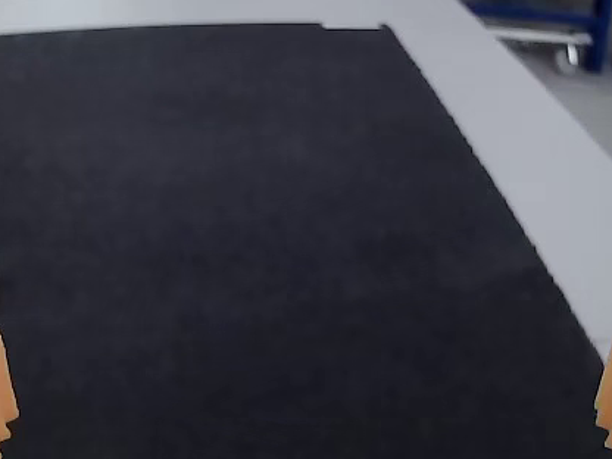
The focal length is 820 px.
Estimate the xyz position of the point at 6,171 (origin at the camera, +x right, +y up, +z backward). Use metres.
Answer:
(-0.224, 0.043, -0.572)

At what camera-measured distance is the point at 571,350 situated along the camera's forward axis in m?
0.420

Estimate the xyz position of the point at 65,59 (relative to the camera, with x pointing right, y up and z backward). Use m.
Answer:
(-0.248, 0.175, -0.792)

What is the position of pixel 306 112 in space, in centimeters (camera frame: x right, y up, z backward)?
(0.1, 9.9, -68.7)

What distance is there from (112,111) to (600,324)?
44.1cm

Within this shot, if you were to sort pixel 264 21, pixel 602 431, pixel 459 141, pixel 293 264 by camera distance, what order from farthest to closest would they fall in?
pixel 264 21 > pixel 459 141 > pixel 293 264 > pixel 602 431

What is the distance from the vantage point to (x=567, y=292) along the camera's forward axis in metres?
0.472

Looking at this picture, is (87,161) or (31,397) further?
(87,161)

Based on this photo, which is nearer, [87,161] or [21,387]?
[21,387]

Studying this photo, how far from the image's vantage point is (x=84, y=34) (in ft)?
2.849

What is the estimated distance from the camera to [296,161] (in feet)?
1.991

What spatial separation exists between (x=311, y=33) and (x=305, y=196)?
38.7 cm

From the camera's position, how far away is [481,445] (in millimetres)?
357

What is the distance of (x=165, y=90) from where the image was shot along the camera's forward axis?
0.720m

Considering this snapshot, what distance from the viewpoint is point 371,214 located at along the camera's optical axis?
54.1 centimetres

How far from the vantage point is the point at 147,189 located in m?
0.556

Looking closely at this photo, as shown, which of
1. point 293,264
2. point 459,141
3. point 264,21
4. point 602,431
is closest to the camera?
point 602,431

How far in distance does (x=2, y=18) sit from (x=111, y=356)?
2.321ft

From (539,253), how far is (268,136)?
243 mm

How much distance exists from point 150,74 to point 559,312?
1.547 feet

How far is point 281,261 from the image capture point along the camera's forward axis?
0.486m

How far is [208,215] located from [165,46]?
14.44 inches
